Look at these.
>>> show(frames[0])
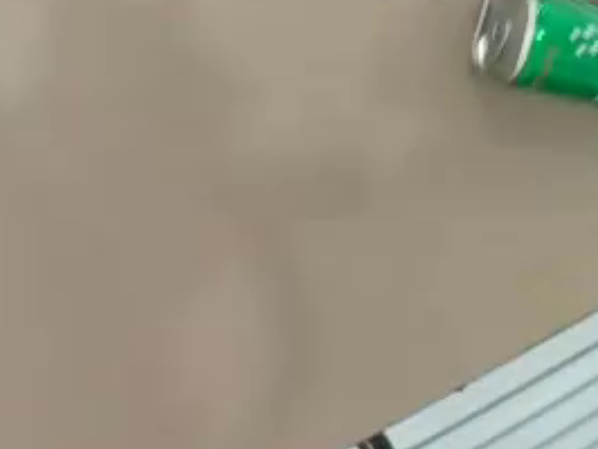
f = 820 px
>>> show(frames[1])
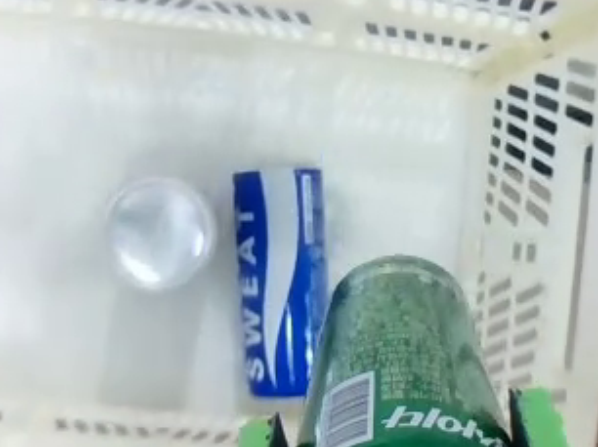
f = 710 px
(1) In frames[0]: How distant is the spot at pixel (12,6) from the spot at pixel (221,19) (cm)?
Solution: 8.4
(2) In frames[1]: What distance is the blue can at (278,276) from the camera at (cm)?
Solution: 39.3
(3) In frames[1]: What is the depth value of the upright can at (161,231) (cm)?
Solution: 40.6
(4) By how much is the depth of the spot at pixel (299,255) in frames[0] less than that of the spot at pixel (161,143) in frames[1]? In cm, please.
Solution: 6.7
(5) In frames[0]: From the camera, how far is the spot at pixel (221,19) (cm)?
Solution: 32.3
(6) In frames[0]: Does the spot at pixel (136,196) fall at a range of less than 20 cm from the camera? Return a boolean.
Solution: false
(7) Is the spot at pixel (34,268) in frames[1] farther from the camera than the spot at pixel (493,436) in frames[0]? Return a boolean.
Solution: false
